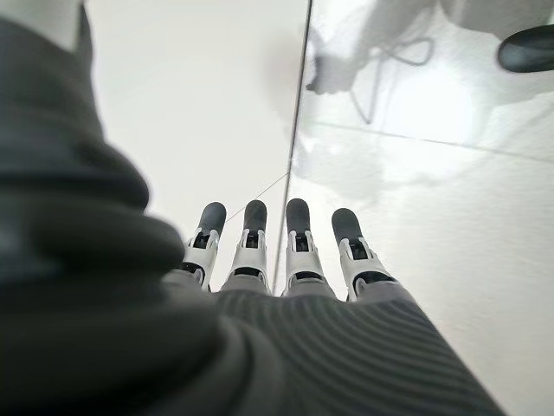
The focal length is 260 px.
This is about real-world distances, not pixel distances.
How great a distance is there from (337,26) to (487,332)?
67.9 cm

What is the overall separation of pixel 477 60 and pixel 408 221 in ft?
0.962

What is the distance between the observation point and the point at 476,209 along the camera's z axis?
1.536 ft

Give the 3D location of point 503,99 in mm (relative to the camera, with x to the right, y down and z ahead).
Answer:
(395, -176, 402)

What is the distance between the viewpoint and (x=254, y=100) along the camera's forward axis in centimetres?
38.9

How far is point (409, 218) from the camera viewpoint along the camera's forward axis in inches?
20.80

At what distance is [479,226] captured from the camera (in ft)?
1.561

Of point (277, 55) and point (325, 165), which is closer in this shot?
point (277, 55)

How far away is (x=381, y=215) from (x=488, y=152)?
20.4 centimetres

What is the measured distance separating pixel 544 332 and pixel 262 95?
2.248ft

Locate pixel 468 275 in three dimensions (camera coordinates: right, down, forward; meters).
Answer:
(0.427, 0.130, 0.511)

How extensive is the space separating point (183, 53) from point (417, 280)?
0.612 metres

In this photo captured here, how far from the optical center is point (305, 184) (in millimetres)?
592

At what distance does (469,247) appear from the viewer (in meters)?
0.495

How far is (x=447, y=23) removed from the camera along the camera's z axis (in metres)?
0.398

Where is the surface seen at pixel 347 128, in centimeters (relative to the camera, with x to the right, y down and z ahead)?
(18.6, -16.3, 51.6)

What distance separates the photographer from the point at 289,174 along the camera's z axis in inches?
23.43

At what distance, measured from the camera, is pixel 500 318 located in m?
0.508

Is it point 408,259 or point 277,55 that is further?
point 408,259

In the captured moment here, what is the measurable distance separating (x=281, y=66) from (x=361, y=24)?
17.3cm
